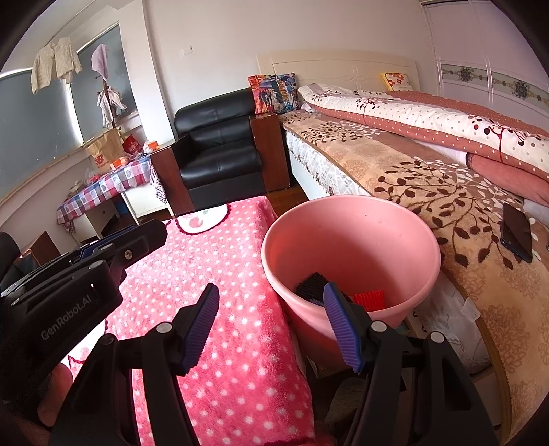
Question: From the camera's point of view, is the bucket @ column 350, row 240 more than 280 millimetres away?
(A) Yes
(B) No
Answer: (A) Yes

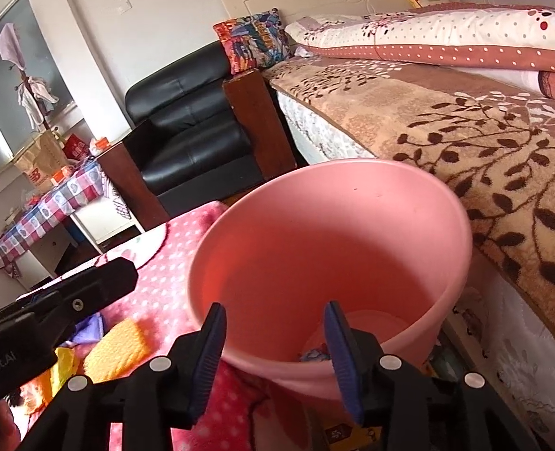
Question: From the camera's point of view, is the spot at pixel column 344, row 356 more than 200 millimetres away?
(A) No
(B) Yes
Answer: (A) No

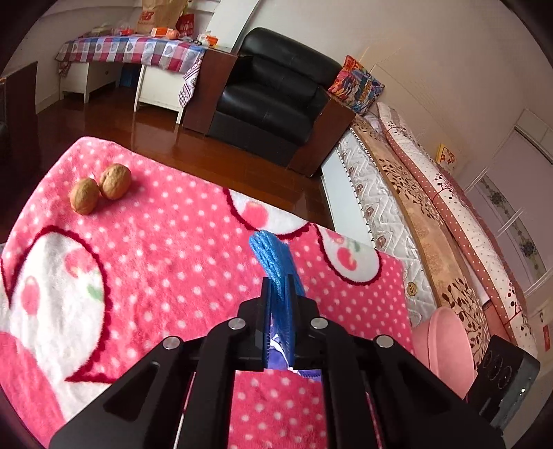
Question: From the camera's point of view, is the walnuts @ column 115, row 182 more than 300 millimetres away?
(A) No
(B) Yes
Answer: (A) No

